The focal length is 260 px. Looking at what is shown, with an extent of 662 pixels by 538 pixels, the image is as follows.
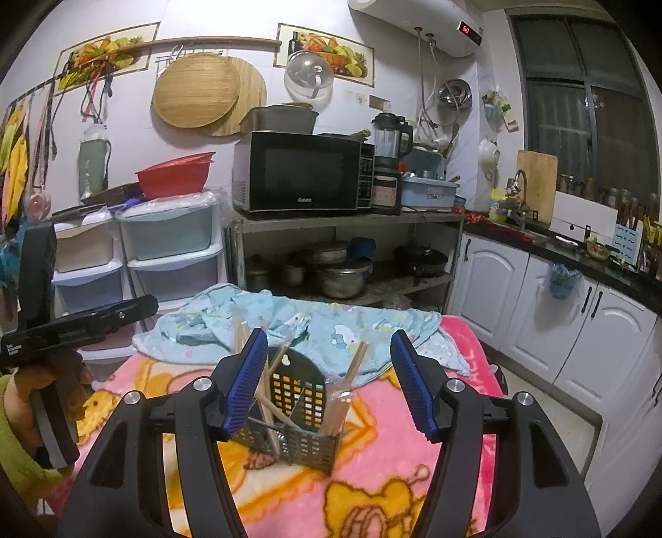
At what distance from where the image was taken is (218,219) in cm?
76.8

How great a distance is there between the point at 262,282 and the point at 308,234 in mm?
354

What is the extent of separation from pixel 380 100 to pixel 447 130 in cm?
54.5

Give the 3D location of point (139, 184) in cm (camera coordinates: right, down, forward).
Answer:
(-66.3, -30.6, 67.0)

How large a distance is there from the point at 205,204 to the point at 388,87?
1.25m

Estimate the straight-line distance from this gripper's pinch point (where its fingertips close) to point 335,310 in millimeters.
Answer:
562

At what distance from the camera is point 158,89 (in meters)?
0.66

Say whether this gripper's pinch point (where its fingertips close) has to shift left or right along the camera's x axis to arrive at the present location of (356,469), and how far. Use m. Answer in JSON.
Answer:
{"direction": "right", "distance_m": 0.039}

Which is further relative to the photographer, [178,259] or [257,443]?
[178,259]

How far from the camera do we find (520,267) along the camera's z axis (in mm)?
1006

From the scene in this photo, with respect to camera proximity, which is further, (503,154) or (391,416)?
(503,154)

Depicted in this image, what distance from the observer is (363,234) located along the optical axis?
56.37 inches

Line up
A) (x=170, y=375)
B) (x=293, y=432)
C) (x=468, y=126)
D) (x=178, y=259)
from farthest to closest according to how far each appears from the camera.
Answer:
(x=468, y=126), (x=178, y=259), (x=170, y=375), (x=293, y=432)

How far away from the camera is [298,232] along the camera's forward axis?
4.079 feet

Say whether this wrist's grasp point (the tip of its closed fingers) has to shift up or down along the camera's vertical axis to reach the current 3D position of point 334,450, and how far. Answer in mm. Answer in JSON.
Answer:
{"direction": "down", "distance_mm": 167}

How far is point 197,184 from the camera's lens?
72.4cm

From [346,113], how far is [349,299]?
94.4 cm

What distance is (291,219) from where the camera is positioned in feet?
2.63

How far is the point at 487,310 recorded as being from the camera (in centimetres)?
121.7

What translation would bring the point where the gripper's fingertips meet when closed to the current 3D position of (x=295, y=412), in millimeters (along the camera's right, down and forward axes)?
(-43, 140, 152)

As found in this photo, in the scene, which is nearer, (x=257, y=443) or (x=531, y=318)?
(x=257, y=443)

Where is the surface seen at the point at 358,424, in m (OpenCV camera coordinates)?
(0.049, 0.246, 0.354)

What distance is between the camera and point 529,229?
1.27 meters

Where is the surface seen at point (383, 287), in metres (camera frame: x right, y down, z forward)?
(0.261, 0.075, 1.194)

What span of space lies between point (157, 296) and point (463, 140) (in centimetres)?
191.5

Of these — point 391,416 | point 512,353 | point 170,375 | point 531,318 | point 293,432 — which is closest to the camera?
point 293,432

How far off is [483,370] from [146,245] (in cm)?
98.4
